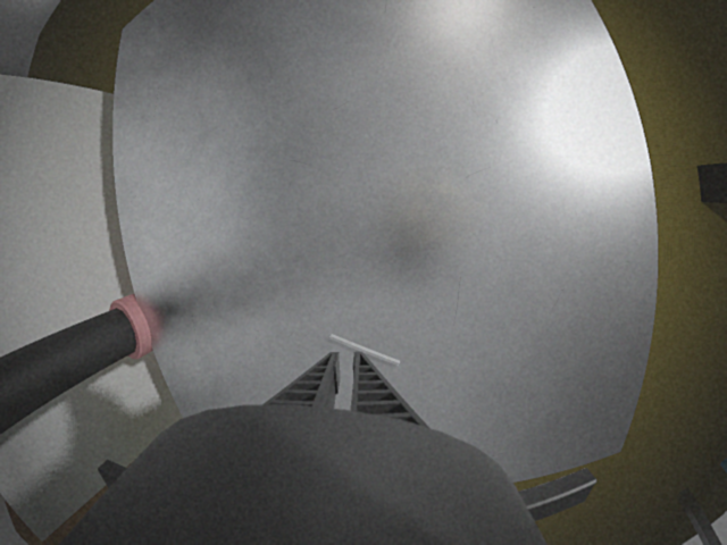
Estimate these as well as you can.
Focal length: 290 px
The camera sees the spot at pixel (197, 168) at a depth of 25.1 cm.
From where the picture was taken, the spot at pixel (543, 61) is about 16.6 cm away.
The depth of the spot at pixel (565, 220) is 19.3 cm.
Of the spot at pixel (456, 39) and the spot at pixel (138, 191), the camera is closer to the spot at pixel (456, 39).
